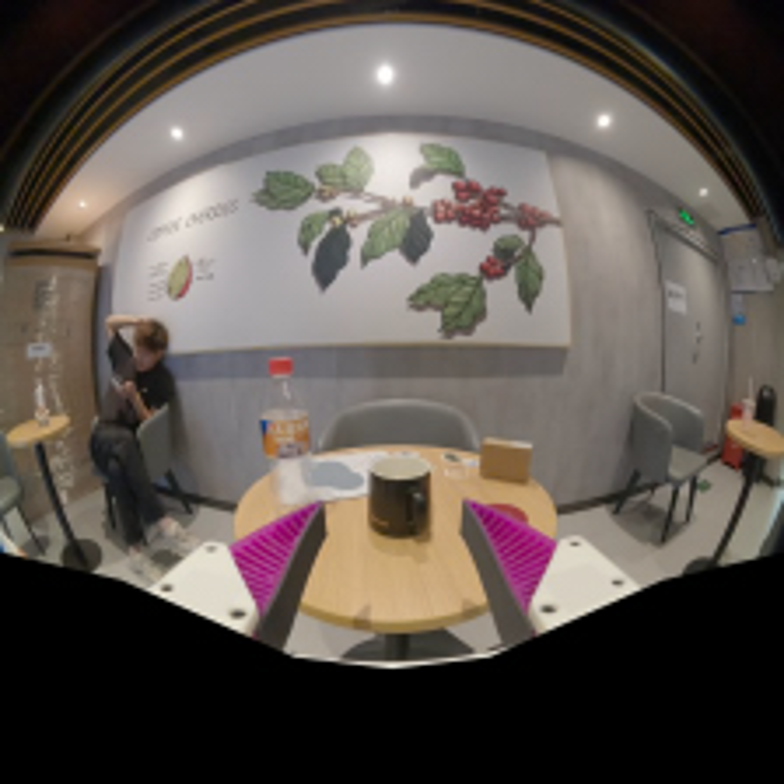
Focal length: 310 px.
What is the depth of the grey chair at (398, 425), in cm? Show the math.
Actual span ≈ 58.9 cm
Opposite edges: (330, 425), (474, 425)
Span in pixels = 474 - 330 = 144 px
Distance = focal length · actual span / span in pixels = 310 · 58.9 / 144 = 126.8 cm
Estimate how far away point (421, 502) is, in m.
0.380
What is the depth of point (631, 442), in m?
1.418
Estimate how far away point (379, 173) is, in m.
1.305
